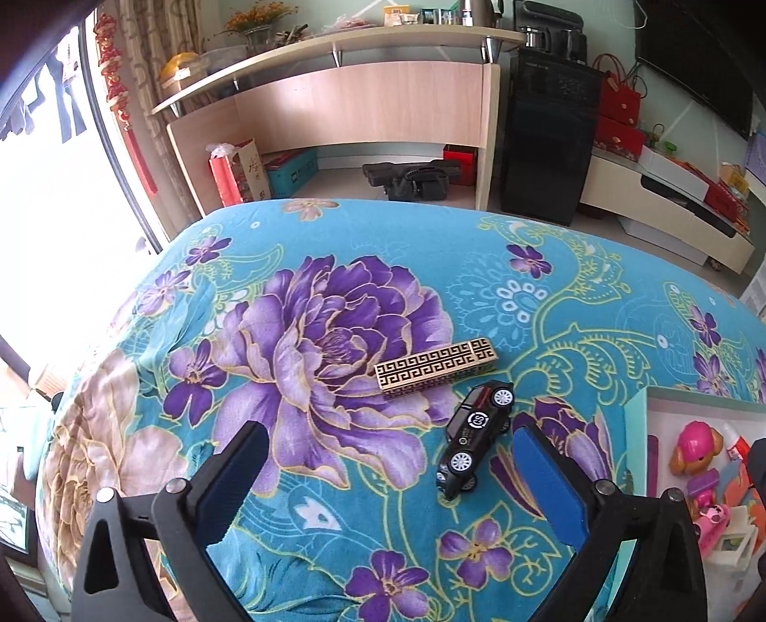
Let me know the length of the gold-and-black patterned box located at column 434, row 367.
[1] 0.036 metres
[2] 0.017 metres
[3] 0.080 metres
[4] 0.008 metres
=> [3] 0.080 metres
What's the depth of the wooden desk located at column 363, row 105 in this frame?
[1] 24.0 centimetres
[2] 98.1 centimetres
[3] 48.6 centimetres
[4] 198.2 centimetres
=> [2] 98.1 centimetres
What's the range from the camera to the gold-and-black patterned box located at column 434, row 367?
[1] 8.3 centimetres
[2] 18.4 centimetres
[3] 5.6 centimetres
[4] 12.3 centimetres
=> [2] 18.4 centimetres
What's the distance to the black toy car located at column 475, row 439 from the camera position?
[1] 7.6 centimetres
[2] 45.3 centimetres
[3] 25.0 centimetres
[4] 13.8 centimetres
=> [4] 13.8 centimetres
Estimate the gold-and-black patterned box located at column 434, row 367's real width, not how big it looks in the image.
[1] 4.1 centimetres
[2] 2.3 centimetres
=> [2] 2.3 centimetres
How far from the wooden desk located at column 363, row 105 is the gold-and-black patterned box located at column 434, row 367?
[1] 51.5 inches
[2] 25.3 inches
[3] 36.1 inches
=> [1] 51.5 inches
